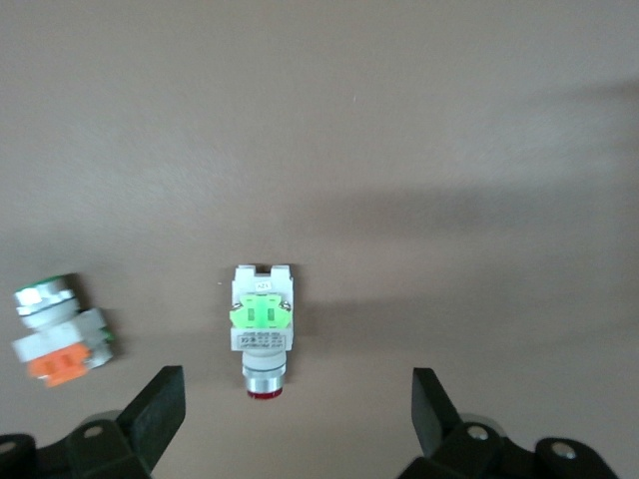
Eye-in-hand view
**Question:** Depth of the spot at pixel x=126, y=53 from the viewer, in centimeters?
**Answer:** approximately 23.7 cm

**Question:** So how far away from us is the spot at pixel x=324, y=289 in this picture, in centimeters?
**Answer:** approximately 26.2 cm

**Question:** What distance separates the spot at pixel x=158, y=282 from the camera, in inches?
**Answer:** approximately 10.1 in

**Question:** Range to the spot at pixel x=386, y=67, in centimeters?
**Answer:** approximately 24.6 cm

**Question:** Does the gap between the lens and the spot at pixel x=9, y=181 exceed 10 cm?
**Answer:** yes

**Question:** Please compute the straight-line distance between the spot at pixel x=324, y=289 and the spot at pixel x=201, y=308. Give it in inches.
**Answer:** approximately 3.3 in

